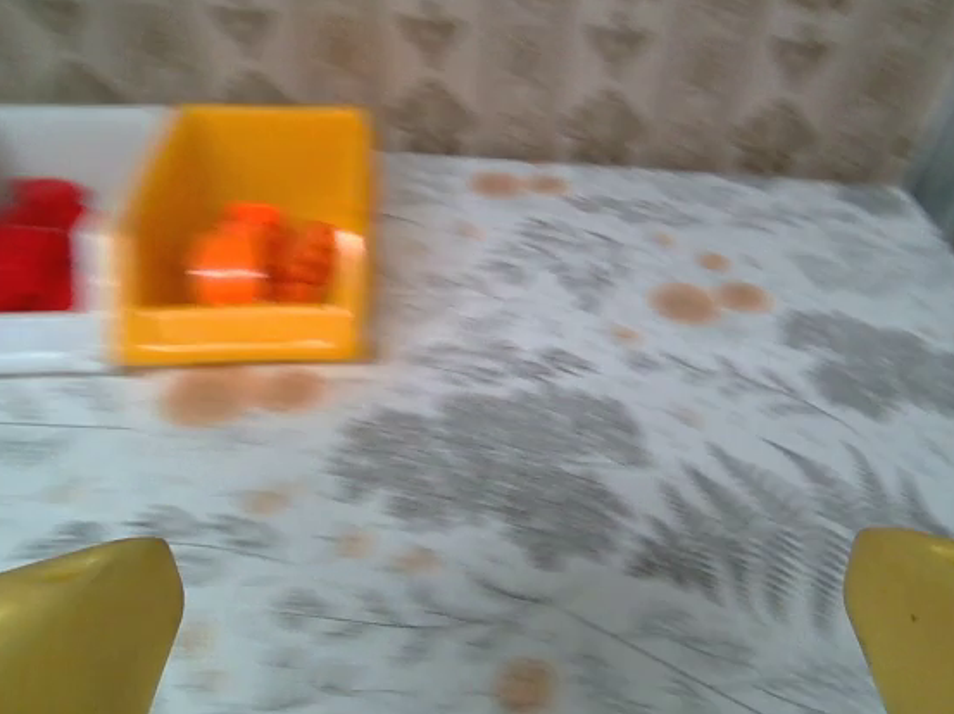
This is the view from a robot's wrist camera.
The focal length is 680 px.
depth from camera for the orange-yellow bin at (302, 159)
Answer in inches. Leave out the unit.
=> 17.5
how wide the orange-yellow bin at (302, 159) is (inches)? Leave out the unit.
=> 4.8
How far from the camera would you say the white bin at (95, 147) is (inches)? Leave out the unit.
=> 16.7
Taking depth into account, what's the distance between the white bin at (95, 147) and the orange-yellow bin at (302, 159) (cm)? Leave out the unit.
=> 12.9
